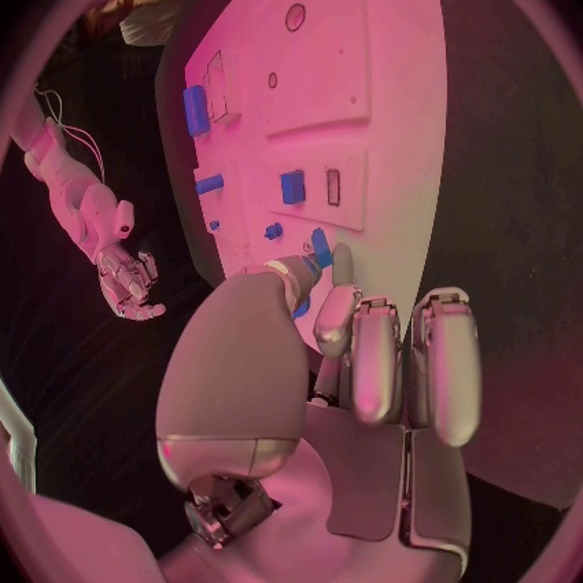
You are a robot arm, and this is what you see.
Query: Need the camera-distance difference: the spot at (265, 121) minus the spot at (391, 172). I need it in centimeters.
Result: 4.8
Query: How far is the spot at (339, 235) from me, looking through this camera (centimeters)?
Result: 16.1
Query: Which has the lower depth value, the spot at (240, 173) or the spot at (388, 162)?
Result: spot at (388, 162)
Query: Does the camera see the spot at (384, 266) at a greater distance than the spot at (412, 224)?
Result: yes
